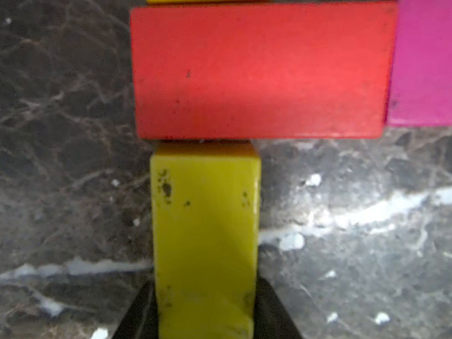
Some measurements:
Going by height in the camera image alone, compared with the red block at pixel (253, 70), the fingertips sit lower.
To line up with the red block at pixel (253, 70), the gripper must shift right.
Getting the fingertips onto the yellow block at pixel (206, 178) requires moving 0.1 cm to the right, 4.6 cm up and 0.3 cm back.
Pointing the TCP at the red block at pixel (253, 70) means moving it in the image up.
